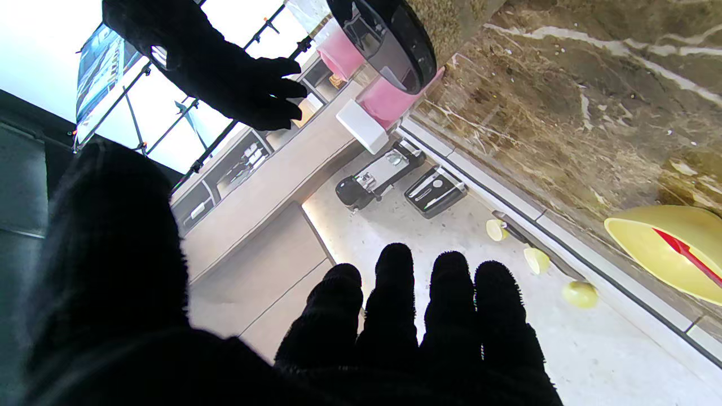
Using depth, how far is the spot at column 202, row 321 from the spot at column 495, row 107?
[1] 18.5 inches
[2] 31.5 inches
=> [2]
Now determine: the spot at column 202, row 321 or the spot at column 47, row 35, which is farther from the camera?
[1] the spot at column 47, row 35
[2] the spot at column 202, row 321
=> [1]
Where along the depth axis is the spot at column 649, row 83, counting from the camera?
[1] 6.8 inches
[2] 12.5 inches
=> [1]
What's the depth of the spot at column 633, row 73 in this frame?
[1] 3.4 inches
[2] 6.9 inches
[3] 4.8 inches
[4] 9.9 inches
=> [2]
